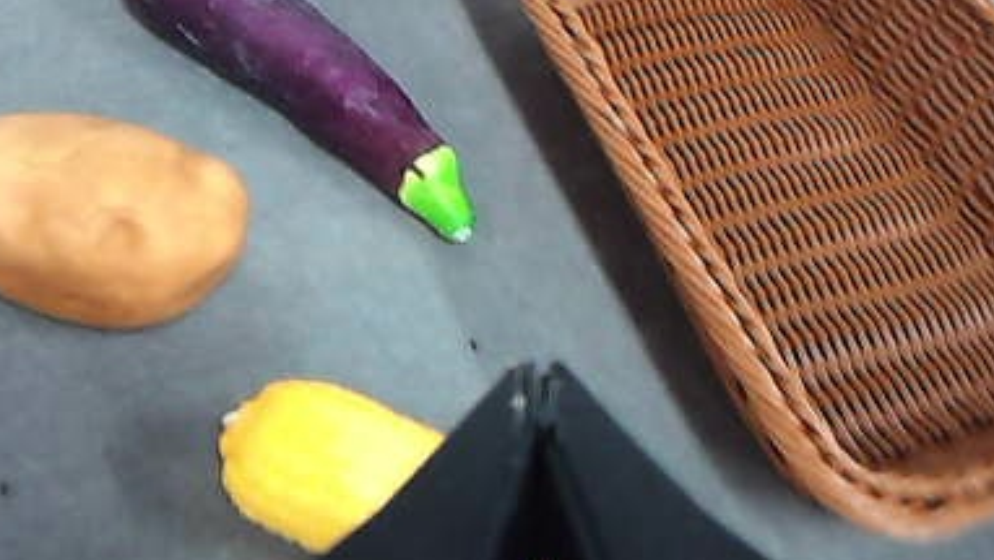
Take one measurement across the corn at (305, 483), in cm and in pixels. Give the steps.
True span ≈ 4.2 cm
Opposite edges: (280, 535), (352, 391)
Apparent span = √((352 - 280)² + (535 - 391)²) = 161 px
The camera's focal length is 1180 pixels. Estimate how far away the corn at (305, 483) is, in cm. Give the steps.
Distance from the camera = focal length · true span / apparent span = 1180 · 4.2 / 161 = 30.8 cm
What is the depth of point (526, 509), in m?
0.111
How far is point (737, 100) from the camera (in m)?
0.497
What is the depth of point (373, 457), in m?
0.321
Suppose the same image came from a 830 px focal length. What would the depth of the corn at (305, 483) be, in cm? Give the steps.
Distance from the camera = focal length · true span / apparent span = 830 · 4.2 / 161 = 21.7 cm
